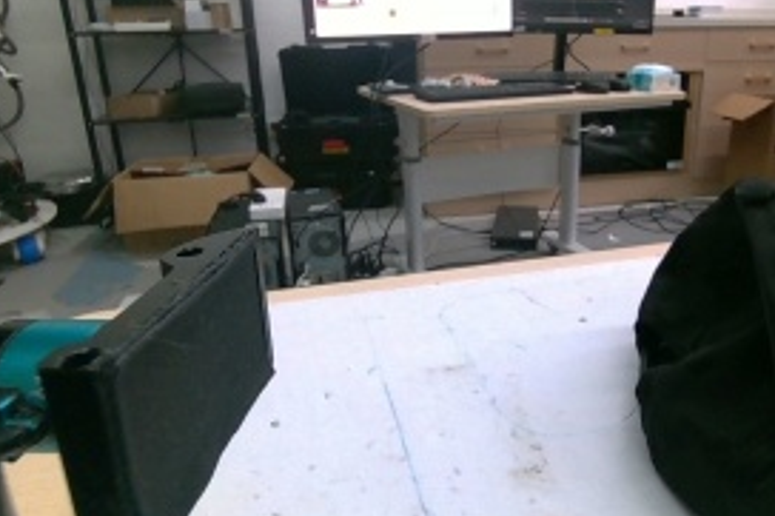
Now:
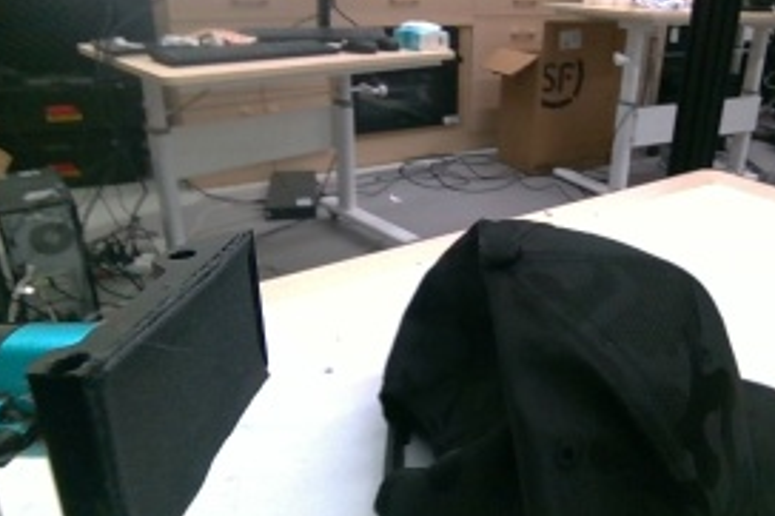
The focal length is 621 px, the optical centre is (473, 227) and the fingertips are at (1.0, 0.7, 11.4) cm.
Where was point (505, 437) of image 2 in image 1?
[758, 331]
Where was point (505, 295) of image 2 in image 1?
[761, 222]
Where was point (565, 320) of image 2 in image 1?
out of view
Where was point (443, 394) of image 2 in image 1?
[691, 329]
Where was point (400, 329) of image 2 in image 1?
[652, 280]
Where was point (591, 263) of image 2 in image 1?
out of view
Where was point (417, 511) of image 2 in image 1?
[675, 388]
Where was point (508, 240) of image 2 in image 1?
[765, 185]
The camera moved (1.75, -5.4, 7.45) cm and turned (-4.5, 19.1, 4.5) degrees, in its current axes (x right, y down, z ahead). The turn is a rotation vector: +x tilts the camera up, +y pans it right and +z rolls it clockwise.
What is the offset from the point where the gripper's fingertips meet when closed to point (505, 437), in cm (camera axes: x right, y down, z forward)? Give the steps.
In image 1: (758, 331)
Lens distortion: small
Corrected for the turn = (758, 331) rotated by (4.5, -19.1, -4.5) degrees = (537, 261)
Parallax in y = 261 - 437 = -176 px
Pixels from centre = 261 - 227 = 34 px
Depth = (focal length · move down - pixels from centre · move ahead) / parallax = (621 · (-5.4) - 34 · 7.45) / (-176) = (-3353.4 - 253.3) / (-176) = -3606.7 / (-176) = 20.5 cm
Right of the camera = (x - centre x) · depth / focal length = (505 - 473) · 20.5 / 621 = 1.1 cm
Down from the camera = (y - centre y) · depth / focal length = (437 - 227) · 20.5 / 621 = 6.9 cm
Offset = (right, down, depth) - fingertips = (1.1, 6.9, 20.5) - (1.0, 0.7, 11.4) = (0.1, 6.2, 9.1) cm
If I closed now, would that point be between the fingertips? no
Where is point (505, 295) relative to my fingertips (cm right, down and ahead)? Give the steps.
In image 1: (761, 222)
Lens distortion: small
Corrected for the turn = (761, 222) rotated by (4.5, -19.1, -4.5) degrees = (534, 162)
Parallax in y = 162 - 295 = -133 px
Pixels from centre = 162 - 227 = -65 px
Depth = (focal length · move down - pixels from centre · move ahead) / parallax = (621 · (-5.4) - (-65) · 7.45) / (-133) = (-3353.4 - (-484.25)) / (-133) = -2869.15 / (-133) = 21.6 cm
Right of the camera = (x - centre x) · depth / focal length = (505 - 473) · 21.6 / 621 = 1.1 cm
Down from the camera = (y - centre y) · depth / focal length = (295 - 227) · 21.6 / 621 = 2.4 cm
Offset = (right, down, depth) - fingertips = (1.1, 2.4, 21.6) - (1.0, 0.7, 11.4) = (0.1, 1.7, 10.2) cm
If I closed now, would that point be between the fingertips? no
